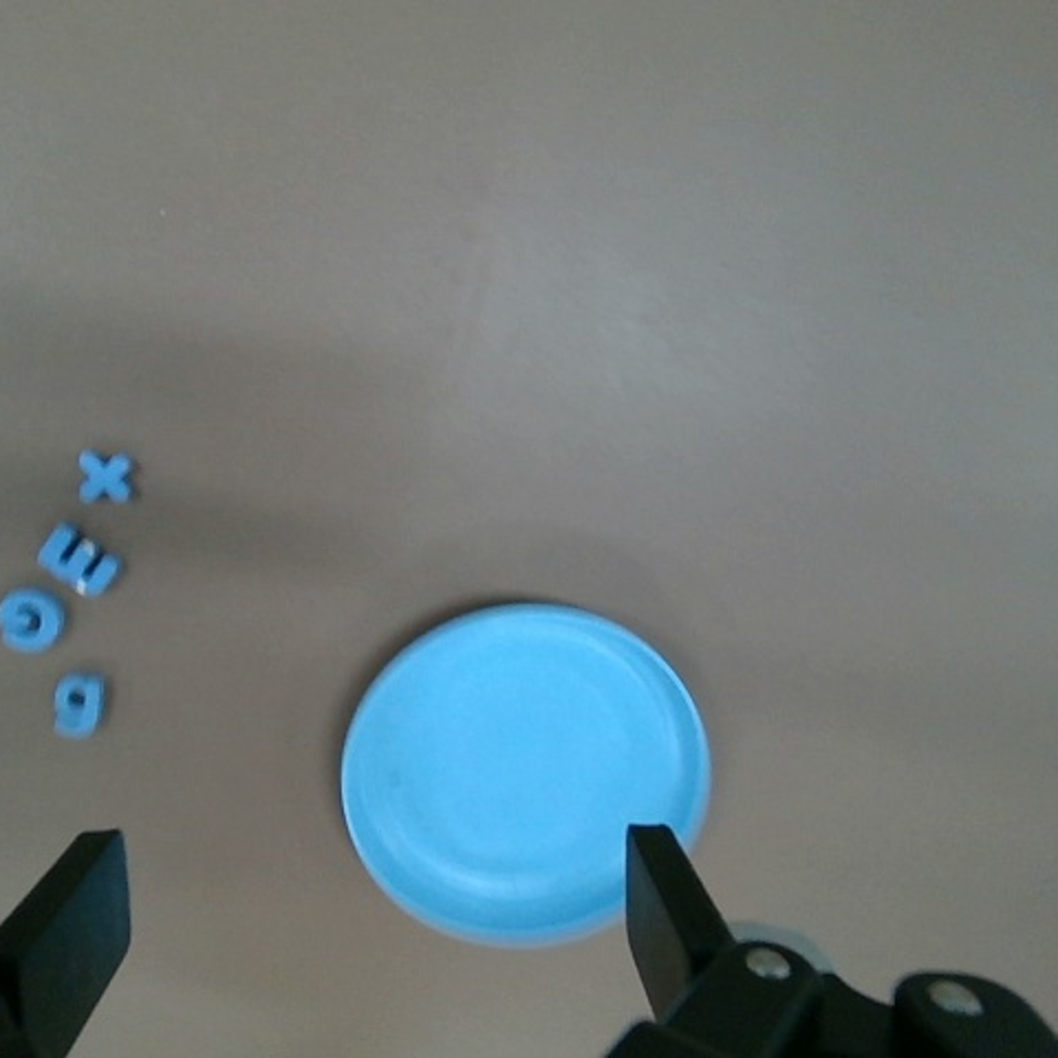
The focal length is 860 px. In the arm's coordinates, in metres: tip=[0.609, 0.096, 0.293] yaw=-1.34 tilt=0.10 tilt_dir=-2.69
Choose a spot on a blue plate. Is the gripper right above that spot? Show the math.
Blue plate: pixel (527, 732)
Going straight down, the gripper lands at: (393, 527)
Gap right in the picture ≈ 0.072 m
Gap up in the picture ≈ -0.118 m
Picture right, in the arm's axes = (cos(yaw), sin(yaw)) = (cos(-1.34), sin(-1.34)) = (0.229, -0.973)
Picture up, in the arm's axes = (-sin(yaw), cos(yaw)) = (0.973, 0.229)
Move = gap right · picture right + gap up · picture up = 0.072 · (0.229, -0.973) + (-0.118) · (0.973, 0.229) = (-0.098, -0.097) m
Goal = tip + move = (0.609, 0.096) + (-0.098, -0.097) = (0.511, -0.001) m
Distance to move = √((-0.098)² + (-0.097)²) = 0.138 m
Lined up (within 0.02 m)? 0.138 ≥ 0.02, so no
